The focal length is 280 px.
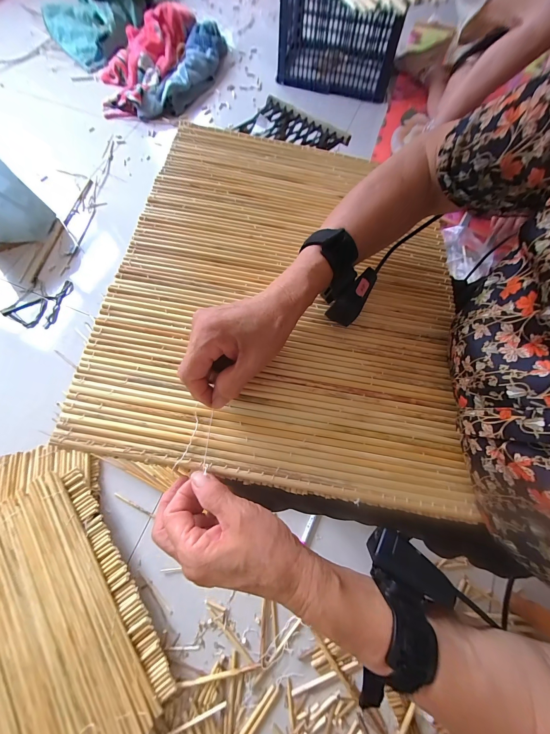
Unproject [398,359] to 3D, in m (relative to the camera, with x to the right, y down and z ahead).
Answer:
(0.142, -0.008, 0.325)

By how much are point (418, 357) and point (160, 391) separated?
291 mm

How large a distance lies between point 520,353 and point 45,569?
901 millimetres

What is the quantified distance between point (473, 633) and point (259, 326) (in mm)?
309

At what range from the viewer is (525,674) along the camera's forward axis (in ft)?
0.683

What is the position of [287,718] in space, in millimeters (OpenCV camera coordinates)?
(25, 695, 559)

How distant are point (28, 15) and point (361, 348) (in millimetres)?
2185

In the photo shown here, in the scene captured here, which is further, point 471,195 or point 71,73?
point 71,73

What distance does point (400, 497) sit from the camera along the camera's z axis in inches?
10.63

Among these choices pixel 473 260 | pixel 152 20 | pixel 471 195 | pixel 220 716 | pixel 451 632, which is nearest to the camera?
pixel 451 632

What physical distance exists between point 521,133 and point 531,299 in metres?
0.127

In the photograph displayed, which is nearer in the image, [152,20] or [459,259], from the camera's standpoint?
[459,259]

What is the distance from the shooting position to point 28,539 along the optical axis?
617mm

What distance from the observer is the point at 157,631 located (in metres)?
0.585

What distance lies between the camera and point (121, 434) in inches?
10.75

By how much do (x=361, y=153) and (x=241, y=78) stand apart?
67.2cm

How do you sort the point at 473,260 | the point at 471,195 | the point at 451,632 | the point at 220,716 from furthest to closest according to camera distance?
the point at 473,260 → the point at 220,716 → the point at 471,195 → the point at 451,632

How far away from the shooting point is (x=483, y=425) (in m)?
0.233

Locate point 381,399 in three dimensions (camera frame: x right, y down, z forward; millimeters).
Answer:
(115, 35, 306)

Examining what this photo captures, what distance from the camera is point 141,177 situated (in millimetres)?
1052

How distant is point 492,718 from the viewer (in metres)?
0.195

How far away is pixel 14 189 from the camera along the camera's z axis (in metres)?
0.845
